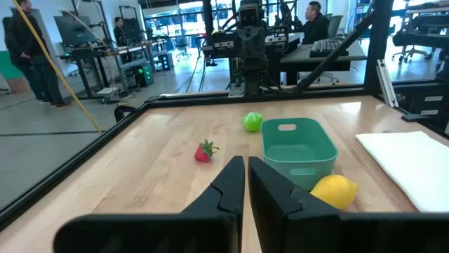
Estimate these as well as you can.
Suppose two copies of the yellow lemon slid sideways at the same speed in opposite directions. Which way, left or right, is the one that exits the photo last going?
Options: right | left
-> left
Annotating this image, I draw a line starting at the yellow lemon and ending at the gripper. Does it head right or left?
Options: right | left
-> left
